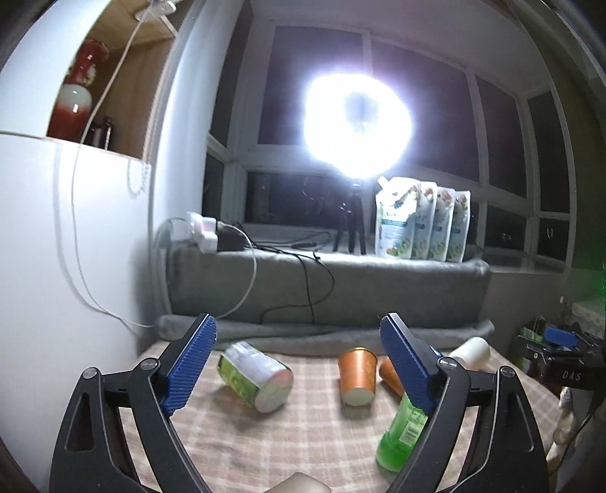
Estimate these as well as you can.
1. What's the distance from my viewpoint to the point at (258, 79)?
1.045 metres.
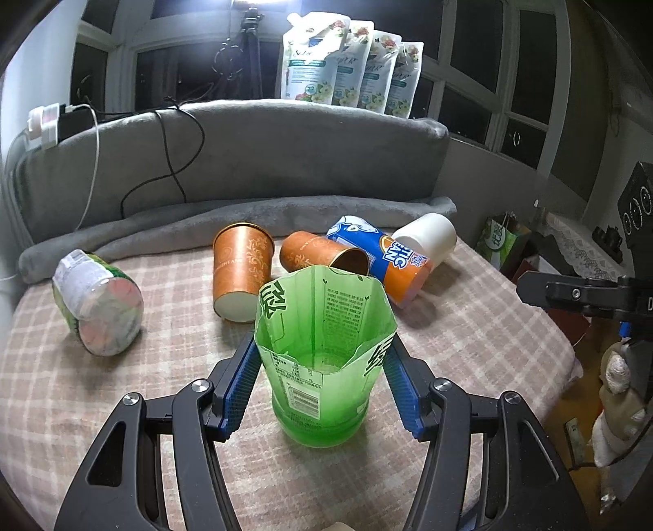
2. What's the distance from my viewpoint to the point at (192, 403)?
0.064 metres.
